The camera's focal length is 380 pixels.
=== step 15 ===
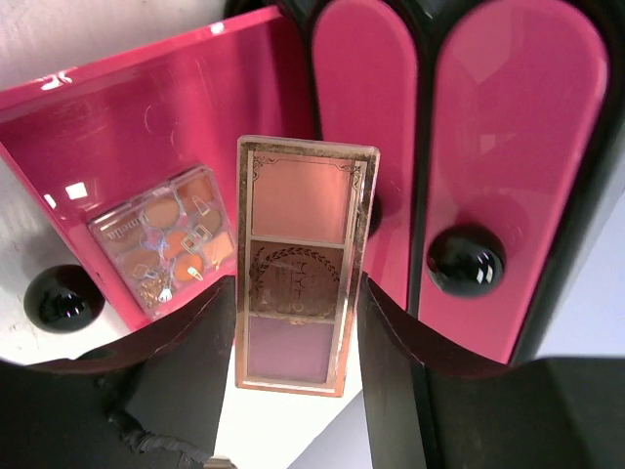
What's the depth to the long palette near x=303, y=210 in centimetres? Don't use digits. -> Thirteen centimetres.
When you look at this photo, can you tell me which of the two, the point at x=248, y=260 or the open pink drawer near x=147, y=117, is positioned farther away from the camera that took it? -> The open pink drawer near x=147, y=117.
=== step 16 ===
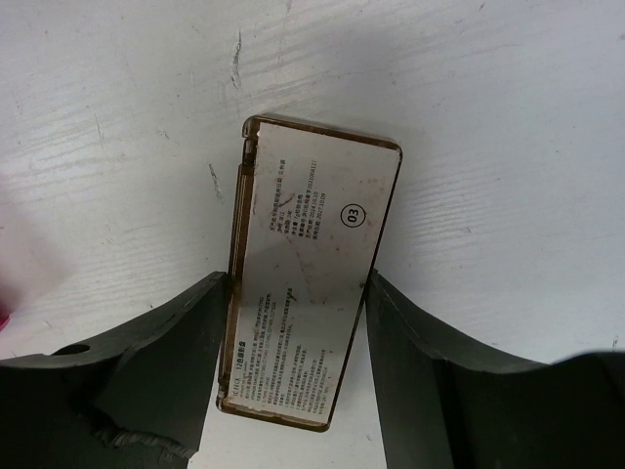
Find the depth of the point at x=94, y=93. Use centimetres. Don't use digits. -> Thirteen centimetres.
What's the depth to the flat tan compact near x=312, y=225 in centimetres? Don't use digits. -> Thirteen centimetres.
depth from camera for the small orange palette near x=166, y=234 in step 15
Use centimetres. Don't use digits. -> Twenty-one centimetres.
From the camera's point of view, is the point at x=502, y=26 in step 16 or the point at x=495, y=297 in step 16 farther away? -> The point at x=495, y=297 in step 16.
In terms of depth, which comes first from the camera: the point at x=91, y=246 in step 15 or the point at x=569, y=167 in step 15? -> The point at x=569, y=167 in step 15.
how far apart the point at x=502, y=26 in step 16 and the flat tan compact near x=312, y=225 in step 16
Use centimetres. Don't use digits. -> Eight centimetres.
